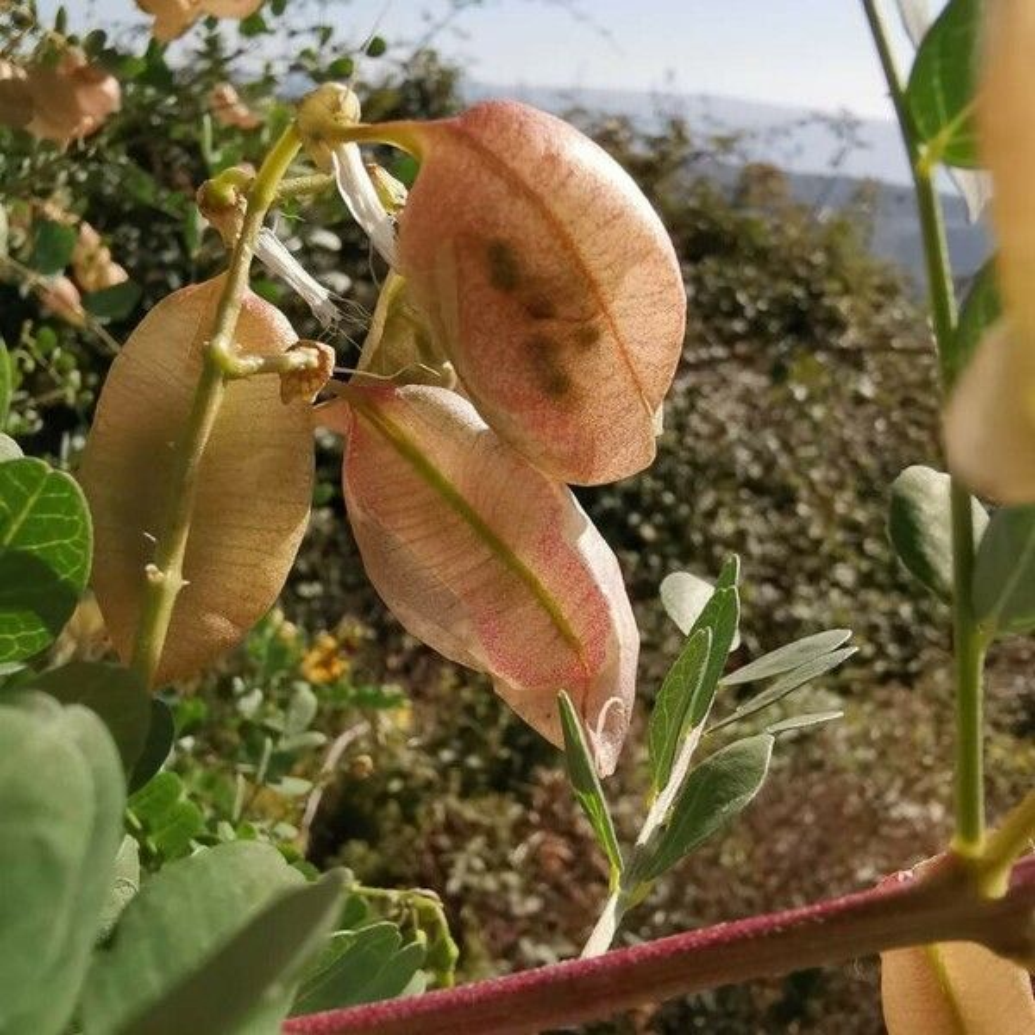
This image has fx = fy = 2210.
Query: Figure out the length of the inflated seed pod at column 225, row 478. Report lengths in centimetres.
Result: Approximately 5.0 centimetres
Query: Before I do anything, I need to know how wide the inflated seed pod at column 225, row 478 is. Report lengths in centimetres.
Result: Approximately 3.0 centimetres
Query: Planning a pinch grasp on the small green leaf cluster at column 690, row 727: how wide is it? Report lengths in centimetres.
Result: Approximately 2.9 centimetres
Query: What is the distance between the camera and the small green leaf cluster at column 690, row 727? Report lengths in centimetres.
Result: Approximately 30.0 centimetres
